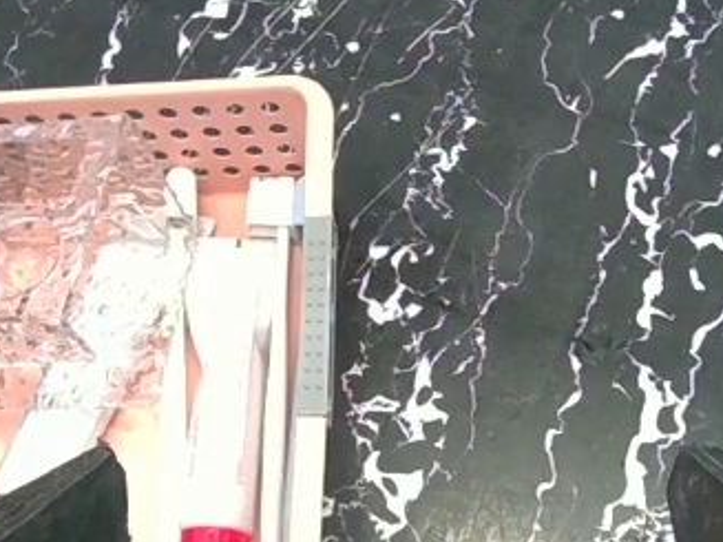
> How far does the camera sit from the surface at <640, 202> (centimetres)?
Somewhere near 45.0 cm.
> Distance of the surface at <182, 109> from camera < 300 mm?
No.
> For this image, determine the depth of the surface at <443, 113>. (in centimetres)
Looks like 48.4 cm.
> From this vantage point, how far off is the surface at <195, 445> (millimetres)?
Its depth is about 405 mm.
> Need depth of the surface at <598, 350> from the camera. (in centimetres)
The surface at <598, 350> sits about 42.3 cm away.
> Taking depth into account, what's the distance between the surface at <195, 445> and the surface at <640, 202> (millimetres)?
It's about 232 mm.
